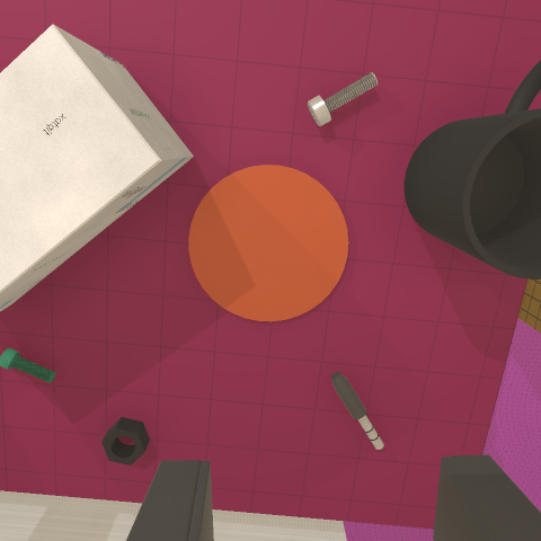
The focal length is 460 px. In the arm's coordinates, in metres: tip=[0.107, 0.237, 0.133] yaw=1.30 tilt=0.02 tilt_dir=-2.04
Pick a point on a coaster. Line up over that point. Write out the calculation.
Coaster: pixel (268, 242)
Going straight down, the gripper lands at: (280, 237)
Error right in the picture ≈ -0.007 m
Error up in the picture ≈ -0.004 m
Picture right, in the arm's axes = (cos(yaw), sin(yaw)) = (cos(1.30), sin(1.30)) = (0.267, 0.964)
Picture up, in the arm's axes = (-sin(yaw), cos(yaw)) = (-0.964, 0.267)
Move = error right * picture right + error up * picture up = -0.007 * (0.267, 0.964) + (-0.004) * (-0.964, 0.267) = (0.002, -0.008) m
New position = tip + move = (0.107, 0.237) + (0.002, -0.008) = (0.109, 0.229) m
Length of the move = sqrt(0.002^2 + (-0.008)^2) = 0.008 m
Lined up already (within 0.02 m)? 0.008 < 0.02, so yes
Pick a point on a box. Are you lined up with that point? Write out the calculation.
Box: pixel (21, 185)
Going straight down, the gripper lands at: (280, 237)
Error right in the picture ≈ -0.108 m
Error up in the picture ≈ 0.038 m
Picture right, in the arm's axes = (cos(yaw), sin(yaw)) = (cos(1.30), sin(1.30)) = (0.267, 0.964)
Picture up, in the arm's axes = (-sin(yaw), cos(yaw)) = (-0.964, 0.267)
Move = error right * picture right + error up * picture up = -0.108 * (0.267, 0.964) + 0.038 * (-0.964, 0.267) = (-0.065, -0.094) m
New position = tip + move = (0.107, 0.237) + (-0.065, -0.094) = (0.042, 0.143) m
Length of the move = sqrt((-0.065)^2 + (-0.094)^2) = 0.114 m
Lined up (within 0.02 m)? 0.114 >= 0.02, so no
